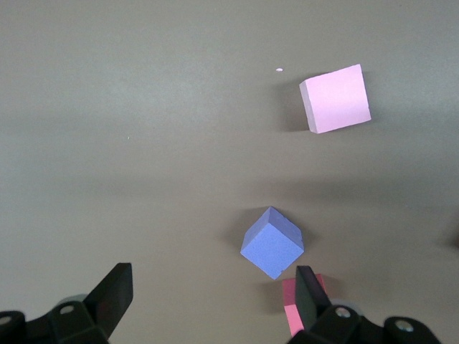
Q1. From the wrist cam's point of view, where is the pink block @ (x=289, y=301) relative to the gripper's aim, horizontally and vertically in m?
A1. Shift 0.090m to the right and 0.132m down.

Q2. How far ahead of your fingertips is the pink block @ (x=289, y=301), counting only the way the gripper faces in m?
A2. Around 0.209m forward.

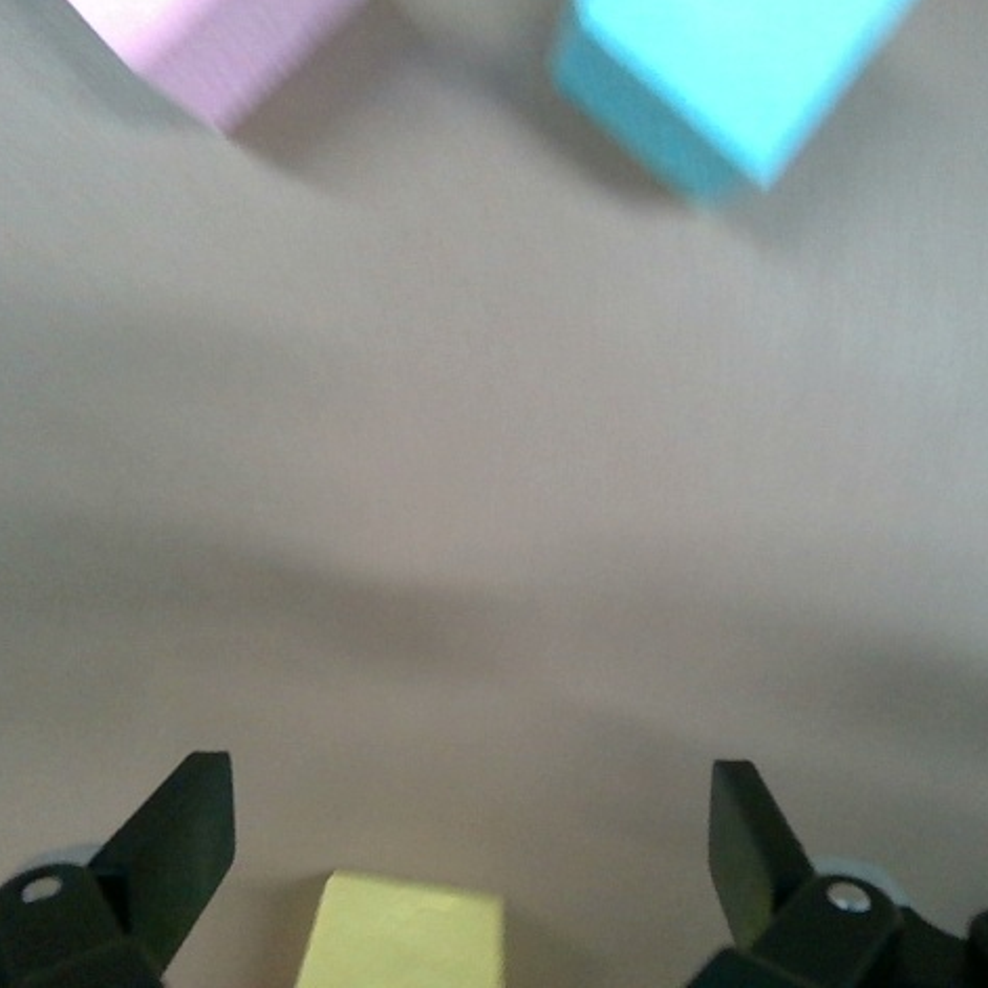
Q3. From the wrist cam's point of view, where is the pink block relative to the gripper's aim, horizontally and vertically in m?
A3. Shift 0.066m to the left and 0.170m up.

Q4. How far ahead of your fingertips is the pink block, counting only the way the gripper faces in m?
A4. Around 0.051m forward.

